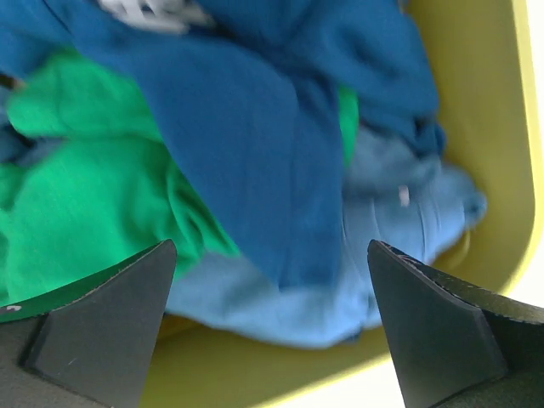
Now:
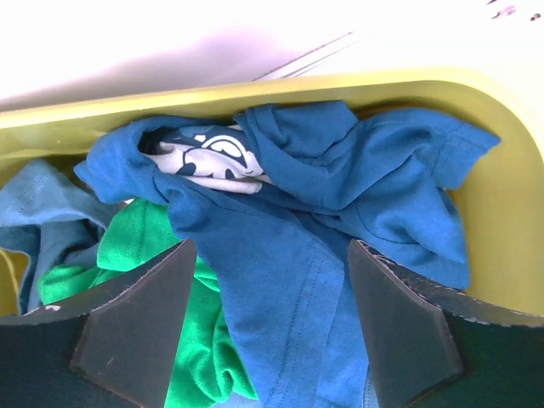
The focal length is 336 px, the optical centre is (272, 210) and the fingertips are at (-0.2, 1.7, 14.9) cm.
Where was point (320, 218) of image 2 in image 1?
[266, 55]
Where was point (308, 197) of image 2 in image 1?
[245, 29]
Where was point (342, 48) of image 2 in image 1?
out of view
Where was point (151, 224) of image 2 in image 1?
[68, 77]
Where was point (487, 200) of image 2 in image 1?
out of view
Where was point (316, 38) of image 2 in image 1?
out of view
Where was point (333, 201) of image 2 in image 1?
[274, 33]
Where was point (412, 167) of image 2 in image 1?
out of view
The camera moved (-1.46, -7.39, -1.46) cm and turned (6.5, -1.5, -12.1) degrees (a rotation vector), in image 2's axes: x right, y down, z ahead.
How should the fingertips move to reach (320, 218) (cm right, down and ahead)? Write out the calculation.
Match in image 1: (266, 55)
Lens distortion: small
Corrected for the turn = (266, 55) rotated by (-6.5, 1.5, 12.1) degrees = (302, 102)
Parallax in y = 102 - 218 = -116 px
Pixels from centre = 102 - 210 = -108 px
Depth = (focal length * move down - pixels from centre * move ahead) / parallax = (336 * (-7.39) - (-108) * (-1.46)) / (-116) = (-2483.04 - 157.68) / (-116) = -2640.72 / (-116) = 22.8 cm
Right of the camera = (x - centre x) * depth / focal length = (320 - 272) * 22.8 / 336 = 3.3 cm
Down from the camera = (y - centre y) * depth / focal length = (218 - 210) * 22.8 / 336 = 0.5 cm
From the fingertips = (right, down, depth) - fingertips = (3.3, 0.5, 22.8) - (-0.2, 1.7, 14.9) = (3.5, -1.2, 7.9) cm
Would the fingertips close on that exact spot? no
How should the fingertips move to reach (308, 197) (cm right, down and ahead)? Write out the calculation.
Match in image 1: (245, 29)
Lens distortion: small
Corrected for the turn = (245, 29) rotated by (-6.5, 1.5, 12.1) degrees = (288, 75)
Parallax in y = 75 - 197 = -122 px
Pixels from centre = 75 - 210 = -135 px
Depth = (focal length * move down - pixels from centre * move ahead) / parallax = (336 * (-7.39) - (-135) * (-1.46)) / (-122) = (-2483.04 - 197.1) / (-122) = -2680.14 / (-122) = 22.0 cm
Right of the camera = (x - centre x) * depth / focal length = (308 - 272) * 22.0 / 336 = 2.4 cm
Down from the camera = (y - centre y) * depth / focal length = (197 - 210) * 22.0 / 336 = -0.9 cm
From the fingertips = (right, down, depth) - fingertips = (2.4, -0.9, 22.0) - (-0.2, 1.7, 14.9) = (2.6, -2.6, 7.1) cm
Would the fingertips close on that exact spot? no
